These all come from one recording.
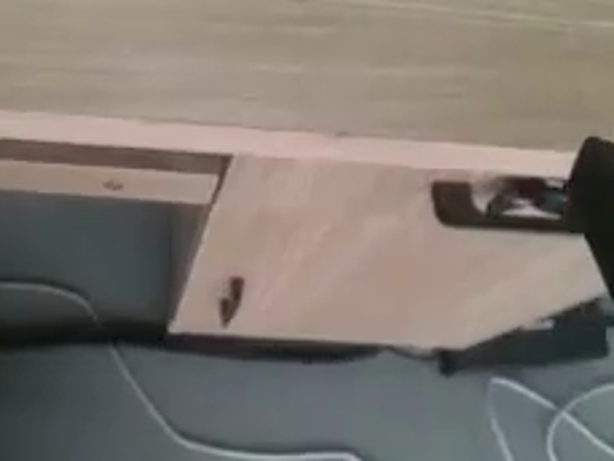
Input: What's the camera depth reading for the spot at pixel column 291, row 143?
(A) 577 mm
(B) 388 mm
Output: B
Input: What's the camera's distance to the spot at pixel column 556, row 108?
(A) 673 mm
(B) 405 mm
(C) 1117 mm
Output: B
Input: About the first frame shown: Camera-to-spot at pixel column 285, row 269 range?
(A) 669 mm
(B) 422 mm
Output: A
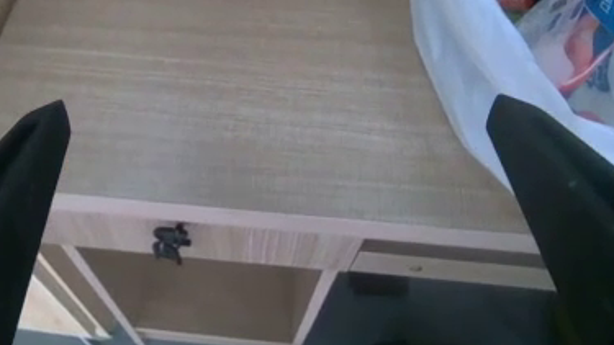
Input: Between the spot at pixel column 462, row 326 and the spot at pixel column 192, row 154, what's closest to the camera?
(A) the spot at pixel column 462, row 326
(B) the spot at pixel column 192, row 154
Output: B
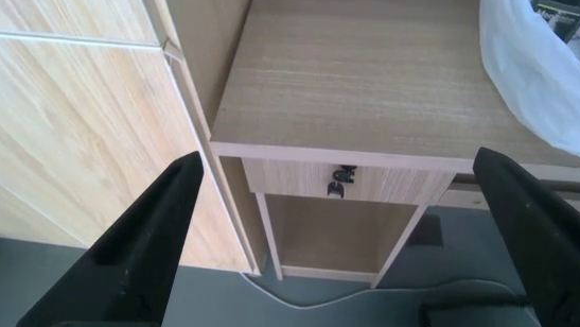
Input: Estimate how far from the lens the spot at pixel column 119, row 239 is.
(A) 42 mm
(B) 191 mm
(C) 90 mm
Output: C
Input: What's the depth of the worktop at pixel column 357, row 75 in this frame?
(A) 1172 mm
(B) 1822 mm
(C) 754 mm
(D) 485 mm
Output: D
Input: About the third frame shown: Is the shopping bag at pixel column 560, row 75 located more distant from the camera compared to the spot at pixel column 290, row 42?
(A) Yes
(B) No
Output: B
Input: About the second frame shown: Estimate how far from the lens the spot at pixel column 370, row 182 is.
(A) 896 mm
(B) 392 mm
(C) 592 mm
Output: B
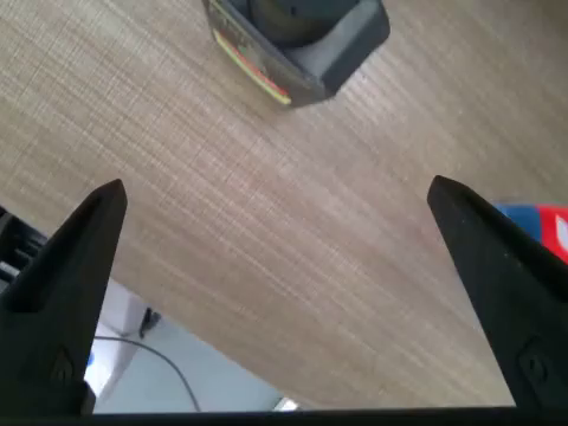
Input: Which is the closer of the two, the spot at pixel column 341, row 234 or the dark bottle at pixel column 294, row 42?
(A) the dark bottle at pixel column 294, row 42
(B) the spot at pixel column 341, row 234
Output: A
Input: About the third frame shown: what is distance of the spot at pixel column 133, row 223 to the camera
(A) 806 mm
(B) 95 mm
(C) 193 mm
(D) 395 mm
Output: B
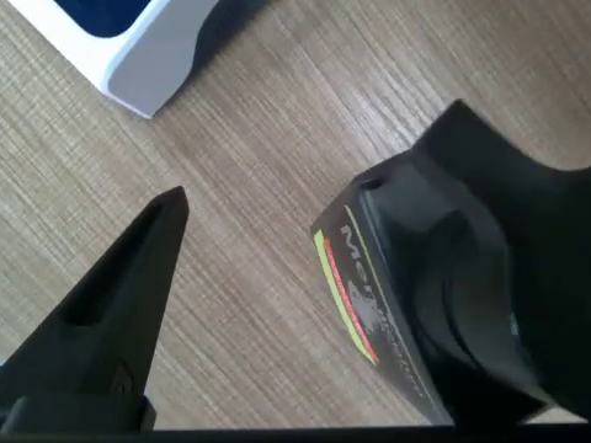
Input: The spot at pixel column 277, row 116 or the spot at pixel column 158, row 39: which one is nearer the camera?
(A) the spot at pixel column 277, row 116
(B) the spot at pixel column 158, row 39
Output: B
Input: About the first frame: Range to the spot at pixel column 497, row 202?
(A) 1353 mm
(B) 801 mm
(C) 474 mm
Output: C
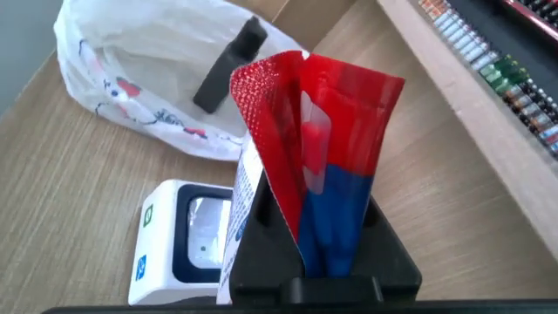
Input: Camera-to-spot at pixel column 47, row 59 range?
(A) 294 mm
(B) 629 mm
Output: A
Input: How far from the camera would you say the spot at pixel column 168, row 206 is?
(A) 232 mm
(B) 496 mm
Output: A
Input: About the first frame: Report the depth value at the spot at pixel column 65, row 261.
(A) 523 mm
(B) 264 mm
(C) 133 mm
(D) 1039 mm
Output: D
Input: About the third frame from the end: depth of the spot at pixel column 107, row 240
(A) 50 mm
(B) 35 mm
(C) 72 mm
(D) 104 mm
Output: D
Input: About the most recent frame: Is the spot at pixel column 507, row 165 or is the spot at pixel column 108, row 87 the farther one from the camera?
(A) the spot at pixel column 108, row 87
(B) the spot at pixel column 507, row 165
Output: A
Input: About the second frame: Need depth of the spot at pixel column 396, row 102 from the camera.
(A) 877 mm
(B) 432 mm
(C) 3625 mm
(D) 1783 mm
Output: B
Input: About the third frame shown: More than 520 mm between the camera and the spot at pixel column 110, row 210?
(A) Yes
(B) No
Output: A
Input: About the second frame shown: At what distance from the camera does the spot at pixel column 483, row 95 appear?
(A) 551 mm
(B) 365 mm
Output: B
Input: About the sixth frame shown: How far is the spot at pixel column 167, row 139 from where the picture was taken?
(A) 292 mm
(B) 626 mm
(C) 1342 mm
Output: A
